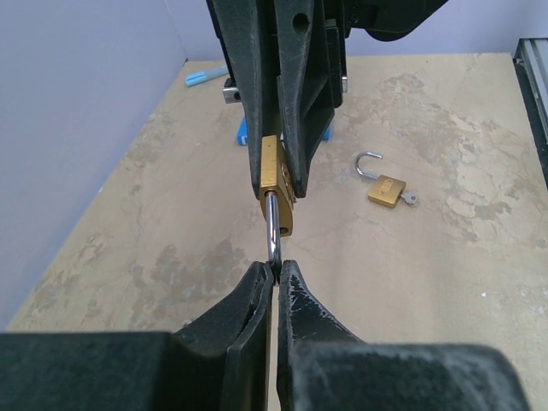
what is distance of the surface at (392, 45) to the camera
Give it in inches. Depth: 29.7 inches.
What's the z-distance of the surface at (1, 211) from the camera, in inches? Somewhere near 20.1 inches.
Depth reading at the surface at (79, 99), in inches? About 24.3 inches.
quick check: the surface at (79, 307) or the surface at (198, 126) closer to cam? The surface at (79, 307), it seems.
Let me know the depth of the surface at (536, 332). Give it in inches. The depth is 14.8 inches.
